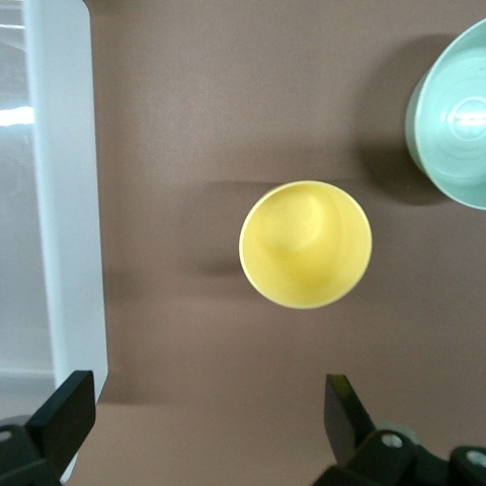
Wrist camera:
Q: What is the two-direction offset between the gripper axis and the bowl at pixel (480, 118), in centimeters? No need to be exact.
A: 19cm right and 15cm up
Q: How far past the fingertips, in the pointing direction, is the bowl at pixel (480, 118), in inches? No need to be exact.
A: 5in
